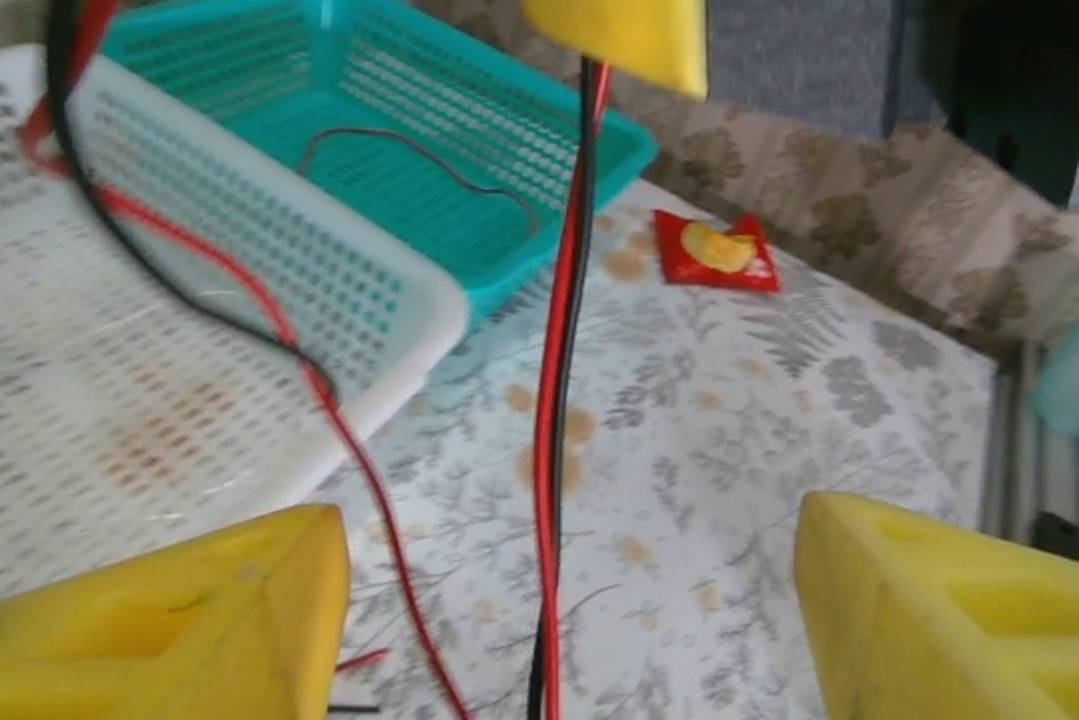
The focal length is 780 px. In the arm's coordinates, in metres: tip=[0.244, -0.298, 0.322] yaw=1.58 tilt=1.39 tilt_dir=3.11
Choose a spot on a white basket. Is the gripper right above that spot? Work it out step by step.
White basket: pixel (96, 425)
Spot straight below the gripper: below the picture
Offset right in the picture ≈ -0.195 m
Offset up in the picture ≈ 0.221 m
Picture right, in the arm's axes = (cos(yaw), sin(yaw)) = (cos(1.58), sin(1.58)) = (-0.009, 1.000)
Picture up, in the arm's axes = (-sin(yaw), cos(yaw)) = (-1.000, -0.009)
Move = offset right × picture right + offset up × picture up = -0.195 × (-0.009, 1.000) + 0.221 × (-1.000, -0.009) = (-0.219, -0.197) m
Target = tip + move = (0.244, -0.298) + (-0.219, -0.197) = (0.025, -0.495) m
Length of the move = √((-0.219)² + (-0.197)²) = 0.295 m
Lined up (within 0.02 m)? 0.295 ≥ 0.02, so no
